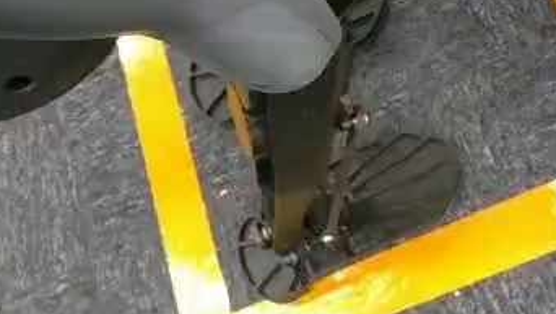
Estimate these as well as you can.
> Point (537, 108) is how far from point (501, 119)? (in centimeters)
Approx. 3.4 cm.
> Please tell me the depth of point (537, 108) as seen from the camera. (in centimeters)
Approx. 64.8 cm.
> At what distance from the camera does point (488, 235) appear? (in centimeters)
Approx. 63.3 cm.
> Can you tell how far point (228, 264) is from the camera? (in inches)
Approx. 29.6 in.
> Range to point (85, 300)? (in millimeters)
Approx. 813 mm.
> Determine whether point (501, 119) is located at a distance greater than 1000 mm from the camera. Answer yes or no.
No.
